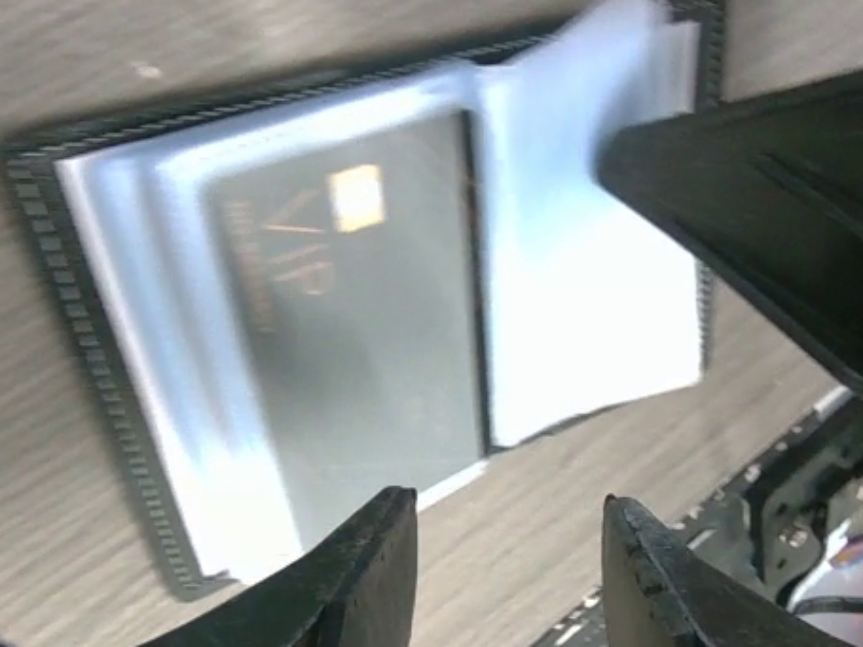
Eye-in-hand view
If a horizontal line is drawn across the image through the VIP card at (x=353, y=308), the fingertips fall below it.
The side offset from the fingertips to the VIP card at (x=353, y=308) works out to 30mm to the left.
